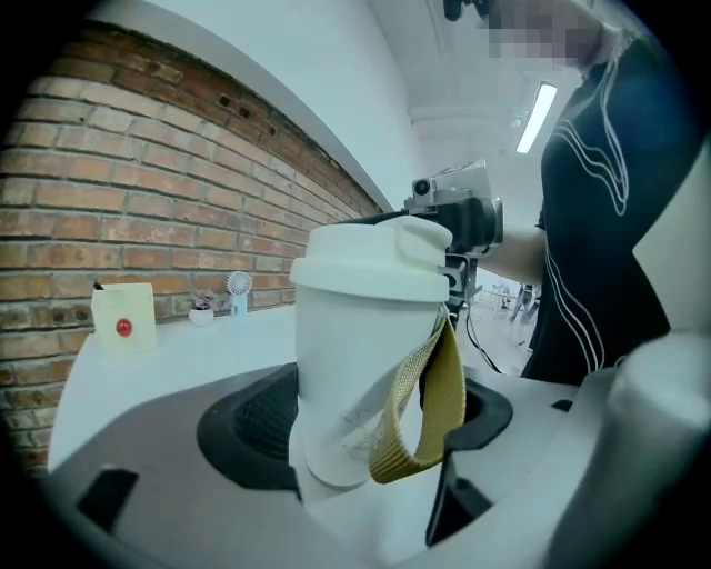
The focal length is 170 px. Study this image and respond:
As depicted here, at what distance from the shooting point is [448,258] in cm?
16.1

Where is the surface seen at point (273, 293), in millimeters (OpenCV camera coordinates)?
(-294, 40, 565)

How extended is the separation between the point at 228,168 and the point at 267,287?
38.9 centimetres

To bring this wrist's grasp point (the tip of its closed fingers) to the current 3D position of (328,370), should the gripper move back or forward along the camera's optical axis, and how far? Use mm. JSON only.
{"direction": "back", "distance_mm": 46}

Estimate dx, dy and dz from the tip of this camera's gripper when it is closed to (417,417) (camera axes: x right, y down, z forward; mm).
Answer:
(72, 122, 66)

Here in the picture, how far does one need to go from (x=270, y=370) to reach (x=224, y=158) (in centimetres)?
55.9

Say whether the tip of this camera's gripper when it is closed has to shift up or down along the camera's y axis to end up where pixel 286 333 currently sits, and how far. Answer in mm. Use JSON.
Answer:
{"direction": "down", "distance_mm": 72}

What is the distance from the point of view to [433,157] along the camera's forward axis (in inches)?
94.94

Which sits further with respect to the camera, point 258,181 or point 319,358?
point 258,181

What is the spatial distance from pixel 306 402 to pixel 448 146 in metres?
3.350

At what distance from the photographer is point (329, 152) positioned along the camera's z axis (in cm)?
61.6

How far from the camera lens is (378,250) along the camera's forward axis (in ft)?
0.185

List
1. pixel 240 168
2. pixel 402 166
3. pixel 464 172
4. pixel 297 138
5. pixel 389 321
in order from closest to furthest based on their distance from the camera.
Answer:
pixel 389 321 → pixel 464 172 → pixel 240 168 → pixel 297 138 → pixel 402 166

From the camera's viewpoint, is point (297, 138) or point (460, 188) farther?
point (297, 138)

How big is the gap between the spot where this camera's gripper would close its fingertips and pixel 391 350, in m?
0.058

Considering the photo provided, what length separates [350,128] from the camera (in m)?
0.570

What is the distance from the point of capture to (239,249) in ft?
1.409

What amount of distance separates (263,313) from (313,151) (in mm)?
682

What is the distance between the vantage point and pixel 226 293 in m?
0.408

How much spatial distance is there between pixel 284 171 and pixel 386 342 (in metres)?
0.672

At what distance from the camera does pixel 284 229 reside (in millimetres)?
568

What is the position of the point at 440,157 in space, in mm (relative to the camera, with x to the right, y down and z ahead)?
(1489, -2216, 2360)

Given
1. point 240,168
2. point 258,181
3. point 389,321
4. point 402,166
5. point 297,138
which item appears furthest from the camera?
point 402,166

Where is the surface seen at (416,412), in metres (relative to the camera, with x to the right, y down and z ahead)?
(0.080, 0.175, 0.184)

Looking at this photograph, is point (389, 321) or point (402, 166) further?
point (402, 166)

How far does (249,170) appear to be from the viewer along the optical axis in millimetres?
399

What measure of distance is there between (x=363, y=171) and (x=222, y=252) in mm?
722
